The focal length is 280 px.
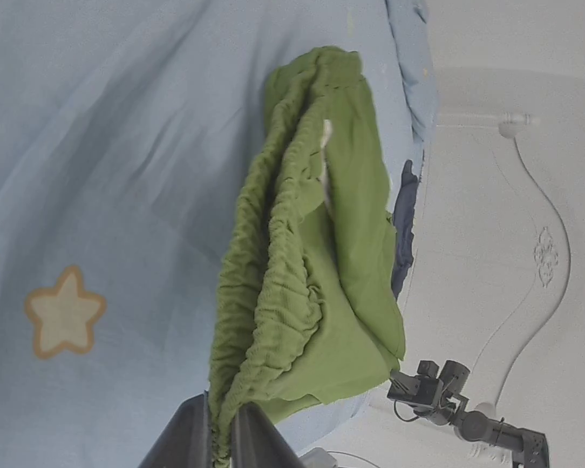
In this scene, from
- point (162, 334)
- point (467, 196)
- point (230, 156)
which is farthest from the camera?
point (467, 196)

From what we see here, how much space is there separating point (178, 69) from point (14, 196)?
9.4 cm

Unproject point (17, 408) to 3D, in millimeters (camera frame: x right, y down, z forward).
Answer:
(-100, 67, 60)

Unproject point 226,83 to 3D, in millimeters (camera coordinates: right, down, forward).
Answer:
(-34, -87, 148)

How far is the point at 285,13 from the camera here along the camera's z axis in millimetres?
191

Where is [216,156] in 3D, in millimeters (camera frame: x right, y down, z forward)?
(-40, -43, 149)

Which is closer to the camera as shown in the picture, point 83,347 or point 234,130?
point 83,347

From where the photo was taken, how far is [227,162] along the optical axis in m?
0.157

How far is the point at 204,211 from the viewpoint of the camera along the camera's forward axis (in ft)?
0.476

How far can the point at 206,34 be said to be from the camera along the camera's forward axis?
127mm

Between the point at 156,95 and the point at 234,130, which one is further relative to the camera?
the point at 234,130

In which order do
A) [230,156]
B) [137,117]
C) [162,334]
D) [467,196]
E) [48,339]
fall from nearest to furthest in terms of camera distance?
1. [48,339]
2. [137,117]
3. [162,334]
4. [230,156]
5. [467,196]

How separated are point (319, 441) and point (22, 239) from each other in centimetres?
85.2

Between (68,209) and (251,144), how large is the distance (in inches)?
4.71

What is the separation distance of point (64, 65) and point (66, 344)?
108 mm

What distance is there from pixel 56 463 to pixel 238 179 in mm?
183

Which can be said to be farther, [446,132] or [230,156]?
[446,132]

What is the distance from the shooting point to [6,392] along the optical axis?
0.187ft

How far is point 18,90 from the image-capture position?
57 mm

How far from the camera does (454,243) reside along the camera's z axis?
3.498ft

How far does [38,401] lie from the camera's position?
0.068m

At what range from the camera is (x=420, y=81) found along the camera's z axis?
75.4cm

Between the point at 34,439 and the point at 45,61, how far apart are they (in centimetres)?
15.0
